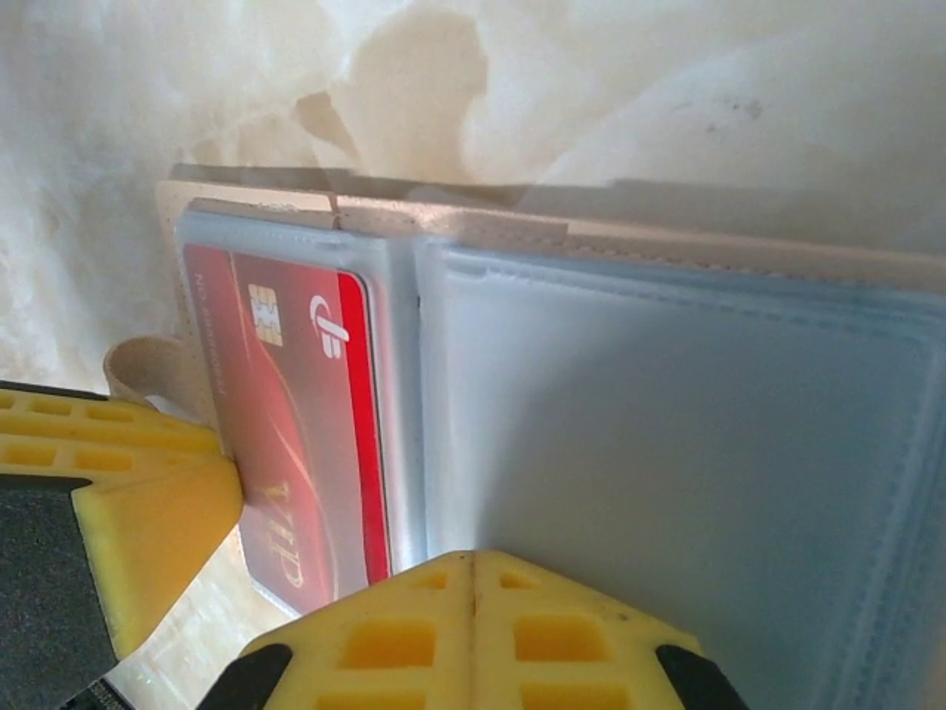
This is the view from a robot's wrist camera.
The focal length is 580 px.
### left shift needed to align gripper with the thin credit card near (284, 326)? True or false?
true

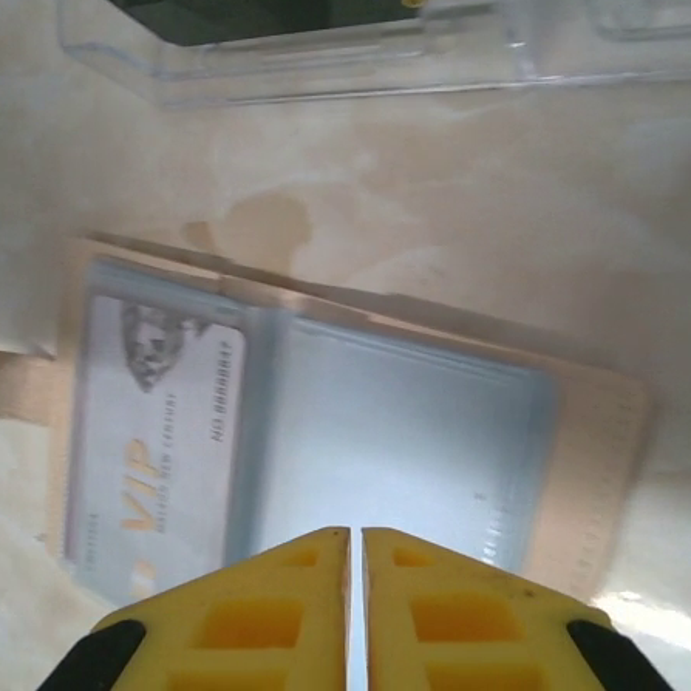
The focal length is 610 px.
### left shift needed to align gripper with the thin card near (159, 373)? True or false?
true

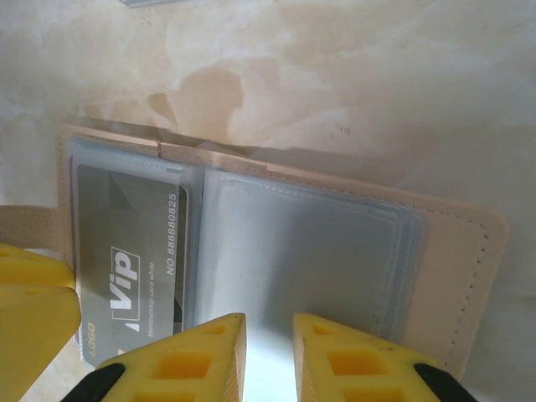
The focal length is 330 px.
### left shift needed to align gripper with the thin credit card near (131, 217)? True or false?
true

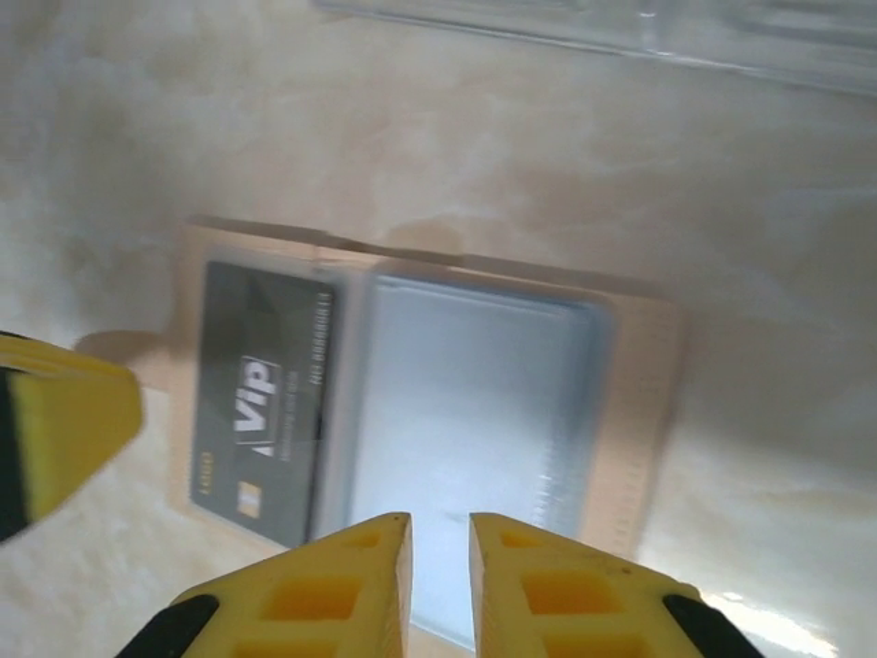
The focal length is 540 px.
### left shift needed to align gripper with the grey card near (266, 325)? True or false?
true

